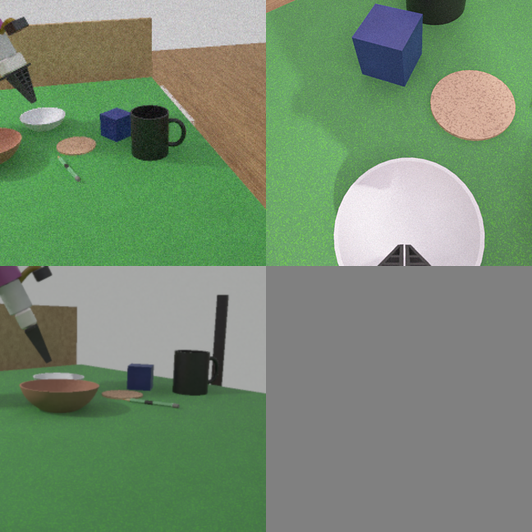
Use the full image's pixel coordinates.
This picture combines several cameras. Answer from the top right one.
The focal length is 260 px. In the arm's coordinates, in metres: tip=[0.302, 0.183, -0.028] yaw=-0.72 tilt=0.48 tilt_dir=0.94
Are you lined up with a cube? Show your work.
Cube: pixel (389, 44)
Going straight down, the gripper lands at: (408, 259)
Gap right in the picture ≈ -0.013 m
Gap up in the picture ≈ 0.189 m
Picture right, in the arm's axes = (cos(yaw), sin(yaw)) = (cos(-0.72), sin(-0.72)) = (0.752, -0.659)
Picture up, in the arm's axes = (-sin(yaw), cos(yaw)) = (0.659, 0.752)
Move = gap right × picture right + gap up × picture up = -0.013 × (0.752, -0.659) + 0.189 × (0.659, 0.752) = (0.115, 0.151) m
Goal = tip + move = (0.302, 0.183) + (0.115, 0.151) = (0.417, 0.334) m
Distance to move = √(0.115² + 0.151²) = 0.190 m
Lined up (within 0.02 m)? 0.190 ≥ 0.02, so no
